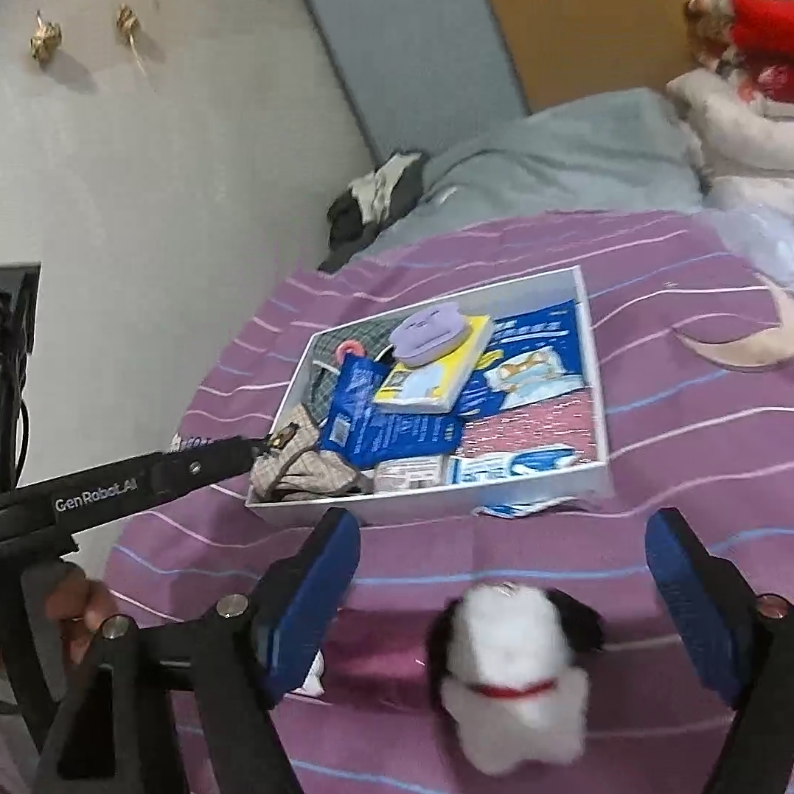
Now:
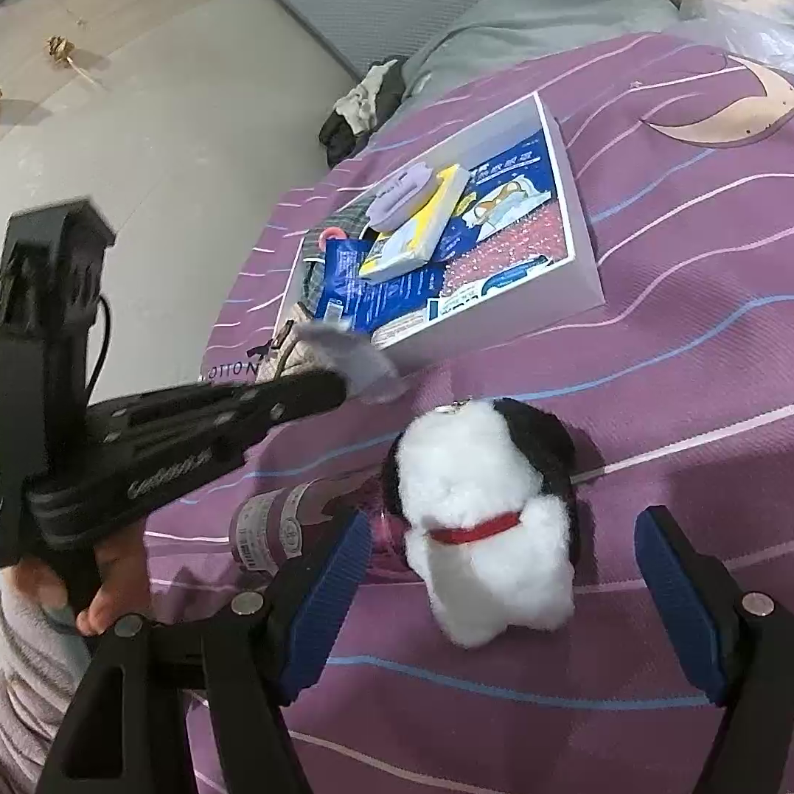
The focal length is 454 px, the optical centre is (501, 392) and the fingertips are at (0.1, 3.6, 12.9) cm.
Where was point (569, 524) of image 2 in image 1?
[588, 689]
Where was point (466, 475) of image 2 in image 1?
[522, 650]
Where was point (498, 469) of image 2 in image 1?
[550, 649]
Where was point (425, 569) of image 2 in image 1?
[459, 712]
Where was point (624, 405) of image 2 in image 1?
[630, 598]
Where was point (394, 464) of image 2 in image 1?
[448, 626]
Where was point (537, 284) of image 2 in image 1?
[564, 477]
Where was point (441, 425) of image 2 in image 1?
[505, 607]
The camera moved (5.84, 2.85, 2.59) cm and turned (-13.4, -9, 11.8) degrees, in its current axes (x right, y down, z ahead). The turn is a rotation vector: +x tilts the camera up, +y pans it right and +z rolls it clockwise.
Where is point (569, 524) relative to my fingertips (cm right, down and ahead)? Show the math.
Same point in image 1: (588, 689)
Lens distortion: too large to triangulate
Depth by eye ≈ 14.0 cm
Right of the camera ≈ 2.2 cm
Down from the camera ≈ 4.2 cm
Offset = (right, down, depth) − fingertips = (2.2, 4.2, 14.0) − (0.1, 3.6, 12.9) = (2.1, 0.6, 1.1) cm
Between the fingers? maybe
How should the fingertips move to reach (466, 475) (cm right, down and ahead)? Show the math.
Same point in image 1: (522, 650)
Lens distortion: large, but it has little effect on this depth
With the camera's turn undone = (522, 650) rotated by (13.4, 9, -11.8) degrees = (628, 513)
Parallax in x = 628 − 466 = 162 px
Pixels from centre = 628 − 501 = 127 px
Depth = (focal length × move right − pixels from centre × move ahead) / parallax = (454 × 5.84 − 127 × 2.59) / 162 = (2651.36 − 328.93) / 162 = 2322.43 / 162 = 14.3 cm
Right of the camera = (x − centre x) × depth / focal length = (466 − 501) × 14.3 / 454 = -1.1 cm
Down from the camera = (y − centre y) × depth / focal length = (475 − 392) × 14.3 / 454 = 2.6 cm
Offset = (right, down, depth) − fingertips = (-1.1, 2.6, 14.3) − (0.1, 3.6, 12.9) = (-1.2, -1.0, 1.4) cm
Between the fingers? no
